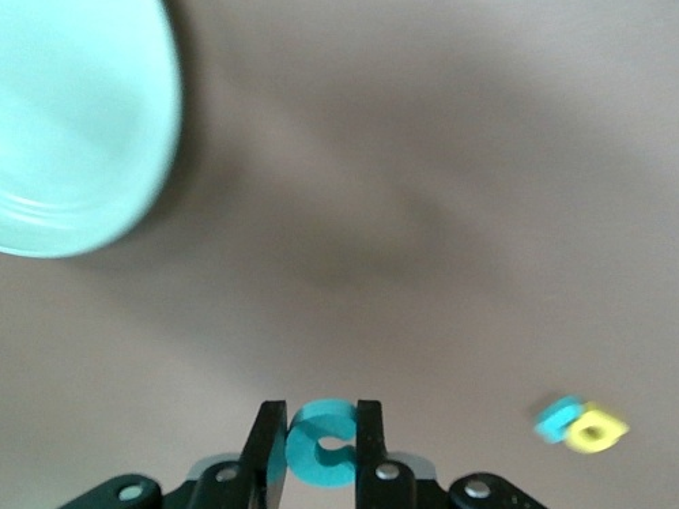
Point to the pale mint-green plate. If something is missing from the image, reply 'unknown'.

column 37, row 78

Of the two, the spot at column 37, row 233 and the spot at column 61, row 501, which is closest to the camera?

The spot at column 37, row 233, it seems.

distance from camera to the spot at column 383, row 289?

Roughly 27.7 cm from the viewpoint.

